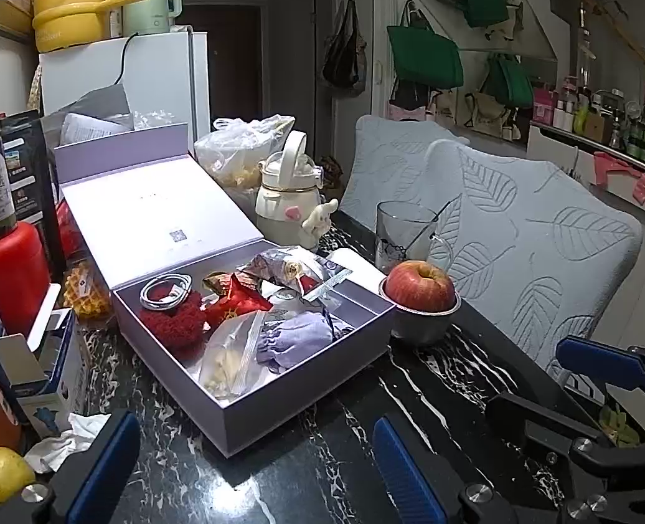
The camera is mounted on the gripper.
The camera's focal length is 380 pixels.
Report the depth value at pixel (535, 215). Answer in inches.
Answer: Approximately 22.5 inches.
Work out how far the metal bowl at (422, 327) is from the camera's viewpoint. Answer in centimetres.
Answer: 40.0 centimetres, roughly.
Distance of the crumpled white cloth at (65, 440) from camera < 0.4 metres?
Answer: yes
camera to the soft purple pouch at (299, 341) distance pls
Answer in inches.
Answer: Maybe 13.7 inches.
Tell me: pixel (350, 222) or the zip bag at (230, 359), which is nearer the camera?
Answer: Closer: the zip bag at (230, 359)
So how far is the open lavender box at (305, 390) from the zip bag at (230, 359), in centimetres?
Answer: They're about 7.3 centimetres apart.
